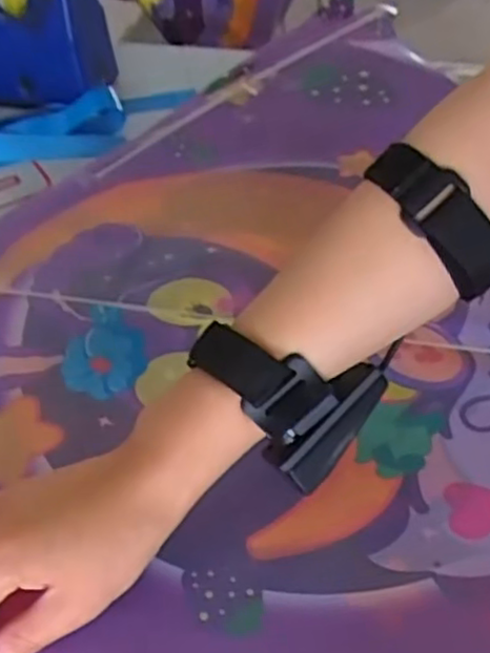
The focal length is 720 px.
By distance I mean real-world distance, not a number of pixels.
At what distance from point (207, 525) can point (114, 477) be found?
0.08m

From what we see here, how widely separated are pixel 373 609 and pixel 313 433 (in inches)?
3.45

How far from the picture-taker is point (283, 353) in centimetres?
31.3

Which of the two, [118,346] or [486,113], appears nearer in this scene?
[486,113]

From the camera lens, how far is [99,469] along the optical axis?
0.32m

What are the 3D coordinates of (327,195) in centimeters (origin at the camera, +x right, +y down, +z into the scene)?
(6.2, -9.7, 55.7)

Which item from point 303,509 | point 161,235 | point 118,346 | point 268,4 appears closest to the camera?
point 303,509

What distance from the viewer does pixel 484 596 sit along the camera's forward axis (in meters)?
0.34

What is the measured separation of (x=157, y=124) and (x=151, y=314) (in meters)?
0.23

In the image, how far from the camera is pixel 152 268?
500mm

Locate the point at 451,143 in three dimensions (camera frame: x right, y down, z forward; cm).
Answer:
(8.3, -7.3, 30.5)

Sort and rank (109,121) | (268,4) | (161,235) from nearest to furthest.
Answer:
1. (161,235)
2. (109,121)
3. (268,4)

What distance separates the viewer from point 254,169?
0.58 m

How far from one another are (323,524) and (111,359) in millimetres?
168

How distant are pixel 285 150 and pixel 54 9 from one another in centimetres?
22.2

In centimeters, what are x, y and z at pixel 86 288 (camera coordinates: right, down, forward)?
(-10.6, -2.5, 48.3)

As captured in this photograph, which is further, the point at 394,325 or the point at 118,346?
the point at 118,346

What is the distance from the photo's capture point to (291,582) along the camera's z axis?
0.35 m

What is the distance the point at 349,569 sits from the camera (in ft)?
1.15

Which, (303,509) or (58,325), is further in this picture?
(58,325)

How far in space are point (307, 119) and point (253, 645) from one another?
457 millimetres

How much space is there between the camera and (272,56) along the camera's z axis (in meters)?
0.72

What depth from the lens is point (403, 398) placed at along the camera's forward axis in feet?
1.39
